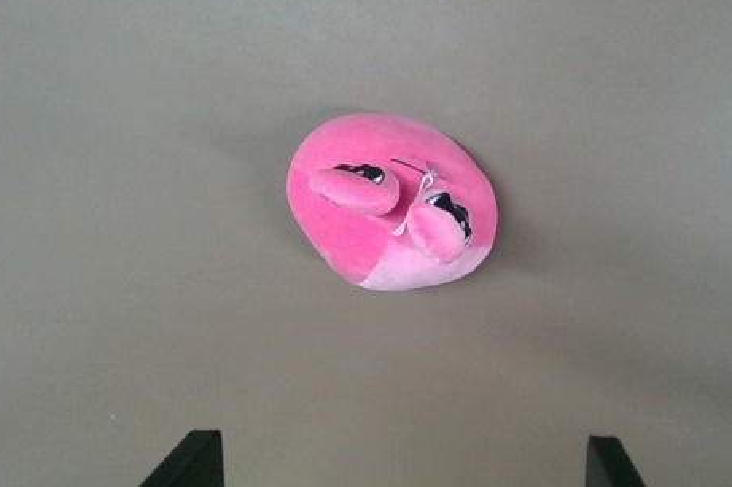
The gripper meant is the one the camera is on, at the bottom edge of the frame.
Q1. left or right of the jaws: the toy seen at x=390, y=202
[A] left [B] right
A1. [A] left

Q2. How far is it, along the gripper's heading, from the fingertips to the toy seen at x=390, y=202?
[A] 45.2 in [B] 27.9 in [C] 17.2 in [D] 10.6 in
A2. [D] 10.6 in

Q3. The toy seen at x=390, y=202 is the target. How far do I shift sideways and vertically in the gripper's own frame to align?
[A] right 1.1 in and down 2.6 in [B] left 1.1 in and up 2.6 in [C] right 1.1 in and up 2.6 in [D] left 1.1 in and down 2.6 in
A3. [B] left 1.1 in and up 2.6 in

